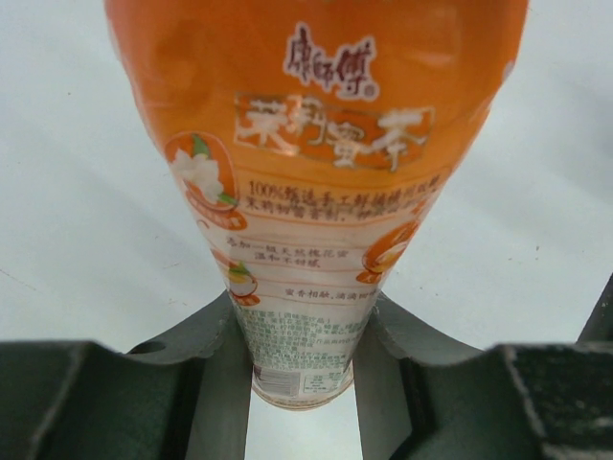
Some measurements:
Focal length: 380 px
Query: What's the depth of point (222, 261) in this frame? Round it. Write numbers in words.
Result: Seven centimetres
Query: please estimate depth for point (386, 439)
Round it. Write numbers in words.
Result: Eight centimetres
Query: Has point (343, 262) got more than 5 centimetres of space between it and the camera?
Result: Yes
